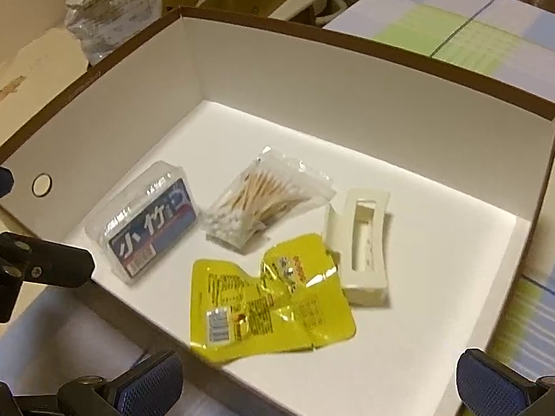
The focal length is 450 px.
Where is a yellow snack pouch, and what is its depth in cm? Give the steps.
Pixel: (297, 308)
Edge pixels: (190, 319), (339, 284)
Span in pixels = sqrt((339 - 190)^2 + (319 - 284)^2) = 153 px
Real span ≈ 10.6 cm
Depth = focal length * real span / span in pixels = 450 * 10.6 / 153 = 31.2 cm
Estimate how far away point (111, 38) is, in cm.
90.8
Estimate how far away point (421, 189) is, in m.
0.367
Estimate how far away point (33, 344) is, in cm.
30.1
